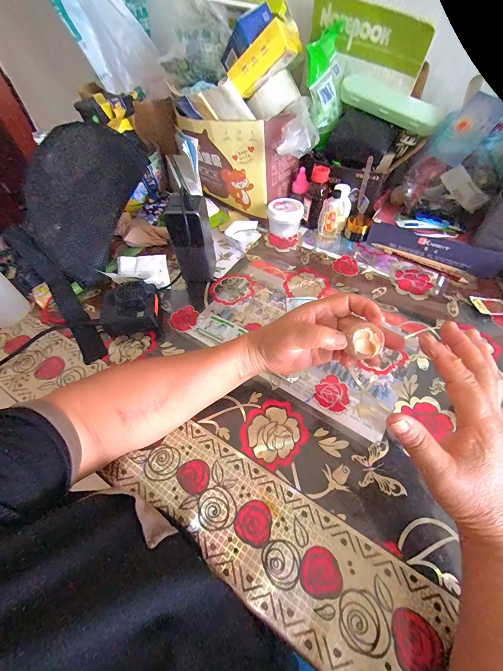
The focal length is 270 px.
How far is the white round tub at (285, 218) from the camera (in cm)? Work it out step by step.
Opposite edges: (285, 197), (285, 239)
Actual span ~ 8.3 cm
Span in pixels = 239 - 197 = 42 px
Depth = focal length * actual span / span in pixels = 270 * 8.3 / 42 = 53.4 cm
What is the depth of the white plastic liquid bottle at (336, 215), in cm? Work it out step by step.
Opposite edges: (345, 183), (326, 239)
Actual span ~ 11.1 cm
Span in pixels = sqrt((345 - 326)**2 + (239 - 183)**2) = 59 px
Depth = focal length * actual span / span in pixels = 270 * 11.1 / 59 = 50.8 cm
